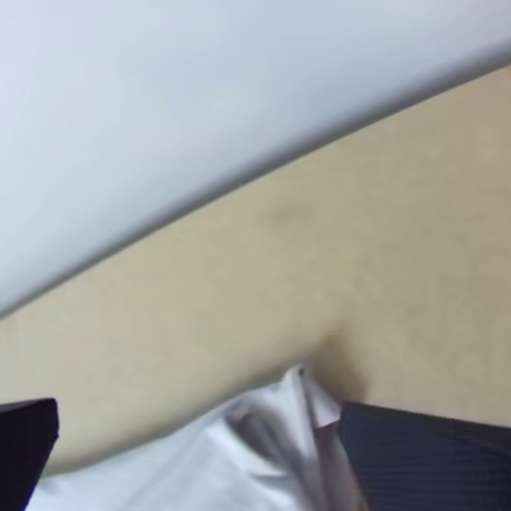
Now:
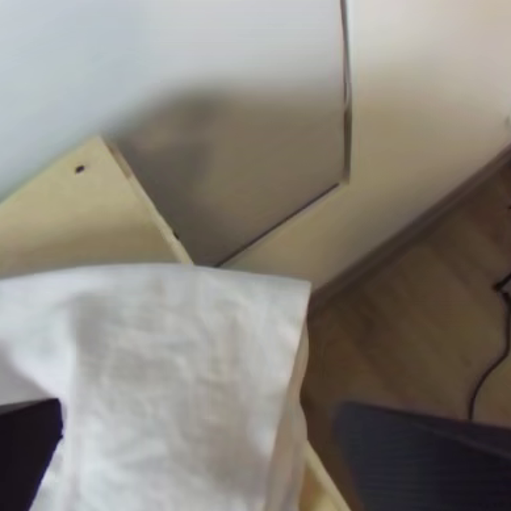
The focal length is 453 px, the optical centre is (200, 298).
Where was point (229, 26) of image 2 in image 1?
out of view
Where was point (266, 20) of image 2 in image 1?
out of view
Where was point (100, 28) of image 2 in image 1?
out of view
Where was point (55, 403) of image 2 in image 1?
on the gripper
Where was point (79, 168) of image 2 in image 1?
out of view
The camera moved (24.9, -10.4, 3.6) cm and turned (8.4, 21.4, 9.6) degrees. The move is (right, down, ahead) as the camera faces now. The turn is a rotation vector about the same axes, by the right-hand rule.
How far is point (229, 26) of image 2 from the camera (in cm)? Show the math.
Same point in image 1: out of view, so can't triangulate
Depth by eye ≈ 31.4 cm
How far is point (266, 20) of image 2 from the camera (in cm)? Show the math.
Same point in image 1: out of view, so can't triangulate
Depth by eye ≈ 32.4 cm
